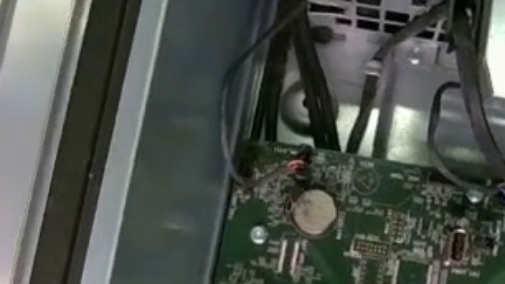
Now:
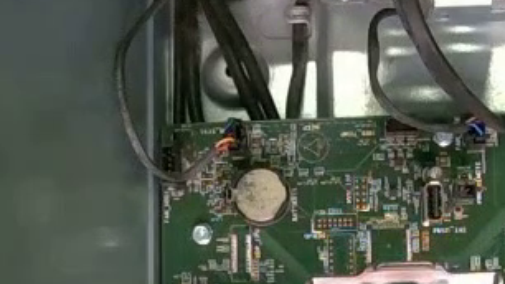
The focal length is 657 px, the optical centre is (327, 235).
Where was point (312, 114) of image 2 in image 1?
[368, 153]
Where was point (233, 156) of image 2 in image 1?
[298, 175]
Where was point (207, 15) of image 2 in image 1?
[296, 53]
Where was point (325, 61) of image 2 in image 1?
[387, 111]
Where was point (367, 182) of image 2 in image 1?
[404, 219]
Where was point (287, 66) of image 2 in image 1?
[354, 108]
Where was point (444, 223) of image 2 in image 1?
[462, 266]
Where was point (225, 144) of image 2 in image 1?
[295, 164]
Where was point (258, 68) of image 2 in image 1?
[330, 105]
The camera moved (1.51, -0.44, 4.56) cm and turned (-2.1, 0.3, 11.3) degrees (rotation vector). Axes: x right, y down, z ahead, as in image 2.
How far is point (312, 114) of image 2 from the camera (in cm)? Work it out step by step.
Same point in image 1: (368, 153)
Lens distortion: small
Corrected for the turn = (368, 153) rotated by (2.1, -0.3, -11.3) degrees = (345, 122)
Disparity in x = 345 − 312 = 33 px
Pixels from centre = 345 − 327 = 18 px
Depth = (focal length × move right − pixels from centre × move ahead) ÷ disparity = (657 × 1.51 − 18 × 4.56) ÷ 33 = (992.07 − 82.08) ÷ 33 = 909.99 ÷ 33 = 27.6 cm
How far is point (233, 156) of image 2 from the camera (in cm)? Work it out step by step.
Same point in image 1: (298, 175)
Lens distortion: small
Corrected for the turn = (298, 175) rotated by (2.1, -0.3, -11.3) degrees = (281, 158)
Disparity in x = 281 − 233 = 48 px
Pixels from centre = 281 − 327 = -46 px
Depth = (focal length × move right − pixels from centre × move ahead) ÷ disparity = (657 × 1.51 − (-46) × 4.56) ÷ 48 = (992.07 − (-209.76)) ÷ 48 = 1201.83 ÷ 48 = 25.0 cm
